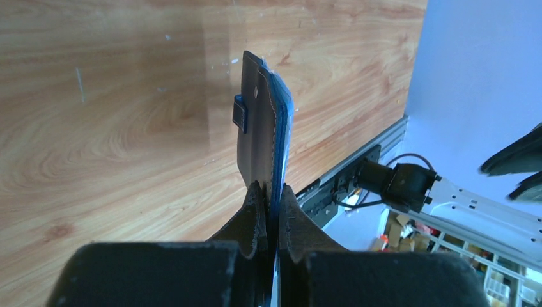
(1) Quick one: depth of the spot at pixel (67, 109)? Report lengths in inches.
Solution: Roughly 6.9 inches.
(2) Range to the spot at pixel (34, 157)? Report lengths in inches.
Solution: About 6.7 inches.
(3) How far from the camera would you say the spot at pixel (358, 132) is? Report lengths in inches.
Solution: Maybe 21.5 inches.
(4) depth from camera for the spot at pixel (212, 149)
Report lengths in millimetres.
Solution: Approximately 278 millimetres.
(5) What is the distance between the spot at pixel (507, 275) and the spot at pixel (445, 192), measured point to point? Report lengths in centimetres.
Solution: The distance is about 396.5 centimetres.
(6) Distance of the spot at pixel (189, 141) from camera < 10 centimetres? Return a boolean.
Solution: False
